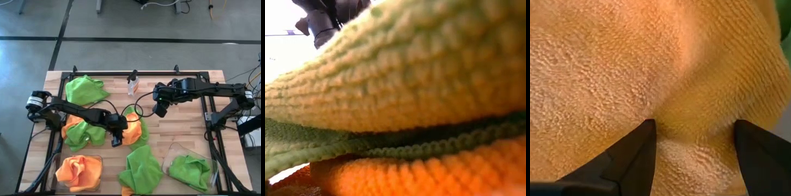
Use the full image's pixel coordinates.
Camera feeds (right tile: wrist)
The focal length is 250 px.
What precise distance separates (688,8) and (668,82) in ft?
0.097

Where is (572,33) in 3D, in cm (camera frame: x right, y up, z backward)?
(-3.4, 2.4, -9.5)

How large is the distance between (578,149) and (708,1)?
7.7 cm

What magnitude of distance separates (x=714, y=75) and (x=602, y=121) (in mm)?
49

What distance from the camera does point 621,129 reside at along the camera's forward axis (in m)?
0.104

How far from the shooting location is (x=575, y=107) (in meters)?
0.100

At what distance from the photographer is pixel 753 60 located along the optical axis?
98 mm

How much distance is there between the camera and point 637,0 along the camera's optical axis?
0.093 m

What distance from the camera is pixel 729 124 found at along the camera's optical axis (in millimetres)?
105

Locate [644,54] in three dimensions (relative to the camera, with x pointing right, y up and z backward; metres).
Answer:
(-0.006, 0.017, -0.099)

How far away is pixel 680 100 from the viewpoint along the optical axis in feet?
0.336

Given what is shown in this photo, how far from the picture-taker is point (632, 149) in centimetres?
7.7

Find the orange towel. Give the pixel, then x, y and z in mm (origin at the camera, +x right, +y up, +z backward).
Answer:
(603,61), at (-22, 14, -98)

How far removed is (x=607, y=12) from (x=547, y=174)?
0.068 metres

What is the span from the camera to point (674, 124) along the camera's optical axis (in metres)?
0.105

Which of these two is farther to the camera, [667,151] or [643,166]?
[667,151]

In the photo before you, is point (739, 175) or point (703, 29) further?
point (739, 175)
